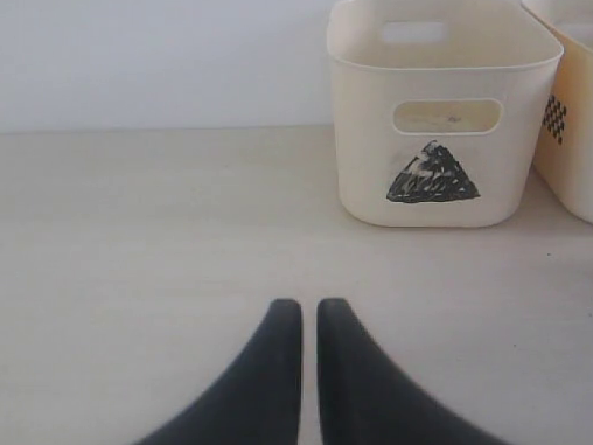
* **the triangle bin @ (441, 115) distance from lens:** 47 cm
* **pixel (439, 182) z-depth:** 45 cm
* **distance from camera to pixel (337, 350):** 9 cm
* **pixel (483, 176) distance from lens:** 45 cm
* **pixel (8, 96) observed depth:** 68 cm
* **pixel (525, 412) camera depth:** 33 cm
